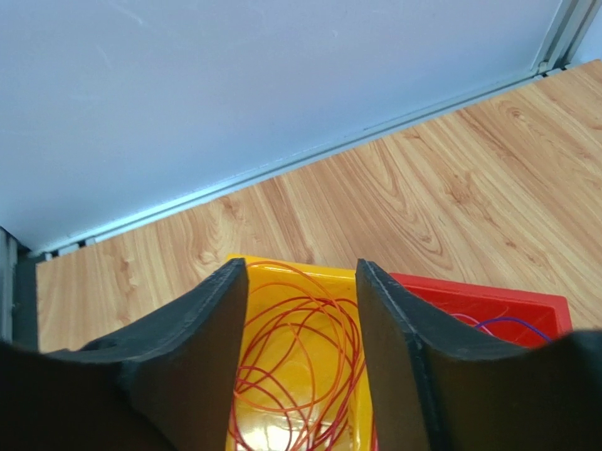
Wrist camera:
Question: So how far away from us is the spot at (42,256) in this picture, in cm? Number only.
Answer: 44.6

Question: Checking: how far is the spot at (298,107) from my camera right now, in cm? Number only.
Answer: 46.7

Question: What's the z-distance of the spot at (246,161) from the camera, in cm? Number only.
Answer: 50.1

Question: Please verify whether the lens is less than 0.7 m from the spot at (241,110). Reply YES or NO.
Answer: YES

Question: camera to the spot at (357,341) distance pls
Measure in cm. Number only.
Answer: 33.3

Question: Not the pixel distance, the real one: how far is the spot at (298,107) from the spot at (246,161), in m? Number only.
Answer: 0.092

